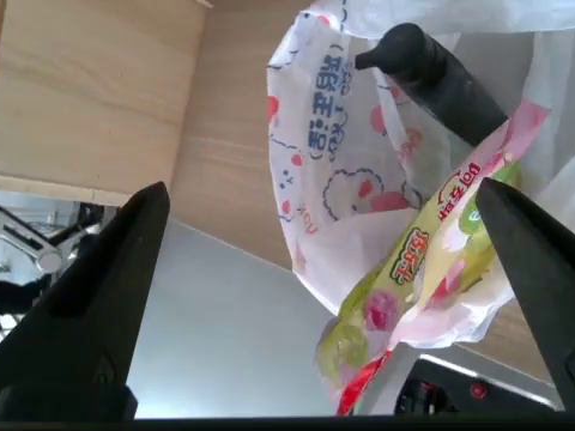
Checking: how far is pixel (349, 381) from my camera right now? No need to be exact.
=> 214 millimetres
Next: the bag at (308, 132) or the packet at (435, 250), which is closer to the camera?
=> The packet
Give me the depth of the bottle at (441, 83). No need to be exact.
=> 250 millimetres
